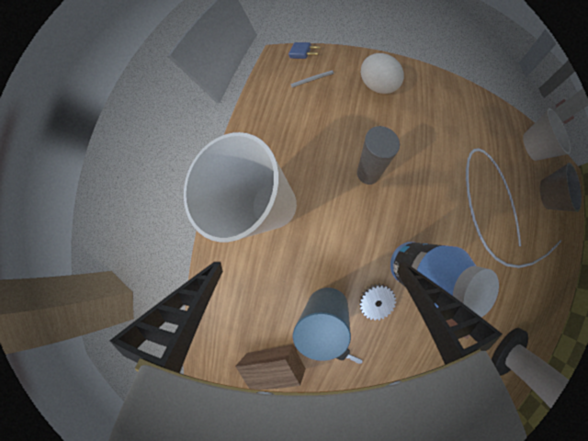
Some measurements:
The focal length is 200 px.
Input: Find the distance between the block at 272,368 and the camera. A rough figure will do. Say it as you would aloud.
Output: Nineteen centimetres
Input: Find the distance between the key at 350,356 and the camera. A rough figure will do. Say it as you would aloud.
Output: Twenty-one centimetres
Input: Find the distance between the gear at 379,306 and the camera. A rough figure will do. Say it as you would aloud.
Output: Twenty centimetres
